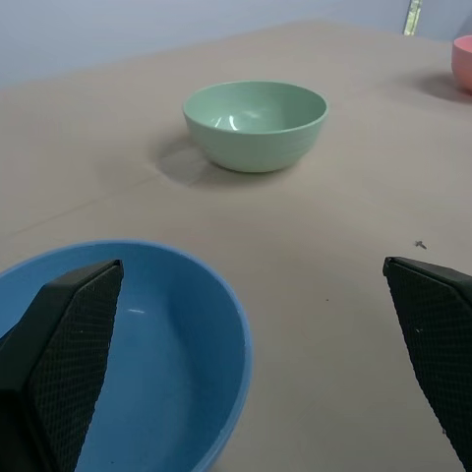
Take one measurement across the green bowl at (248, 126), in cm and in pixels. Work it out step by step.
Real span: about 11.3 cm
Edges: (188, 126), (321, 126)
Span in the image = 321 - 188 = 133 px
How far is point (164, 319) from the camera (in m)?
0.214
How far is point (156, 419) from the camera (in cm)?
17.7
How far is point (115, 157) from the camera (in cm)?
38.6
